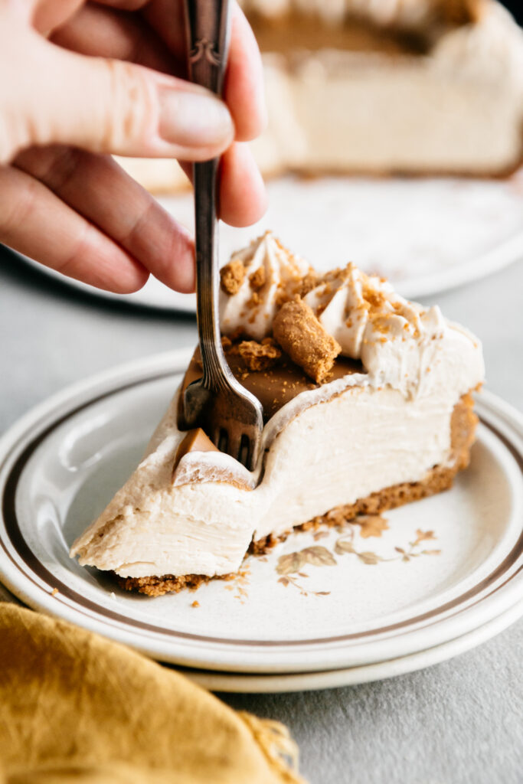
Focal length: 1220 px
Q: narrower than 5.7 centimetres, the dessert located at x=318, y=424?
A: No
Q: How far away from the viewer does the crushed cookie piece located at x=305, y=339 sit? No need to be exact. Don't use digits.
A: Thirty-one centimetres
Q: How much is the distance from the dessert located at x=318, y=424 to the graham cracker crust located at x=348, y=513? No need to be exact. Don't use digits.
A: Three centimetres
Q: Guess how far the graham cracker crust located at x=348, y=513 is from the lens. No need to be exact. Don't use digits.
A: Thirty-three centimetres
